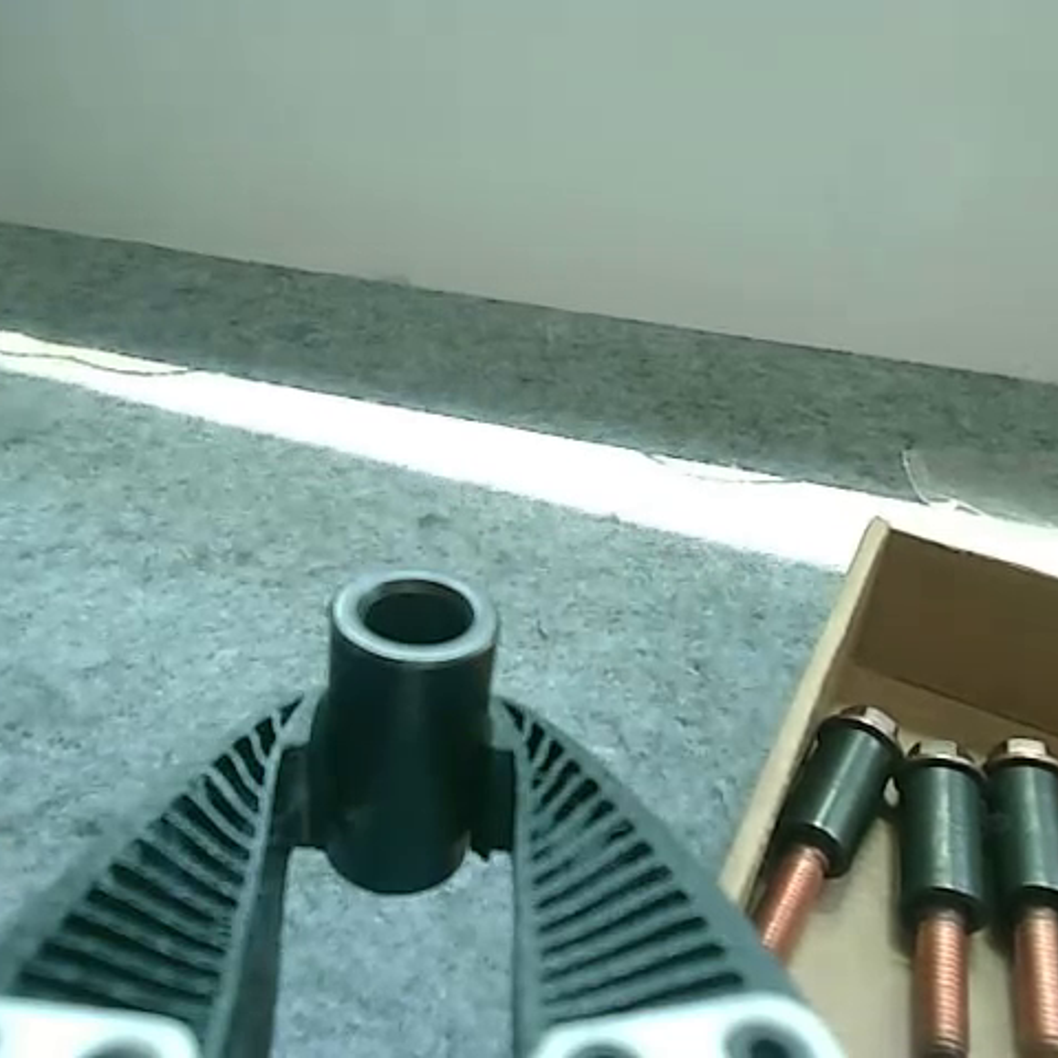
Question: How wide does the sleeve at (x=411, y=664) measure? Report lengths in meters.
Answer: Probably around 0.019 meters.

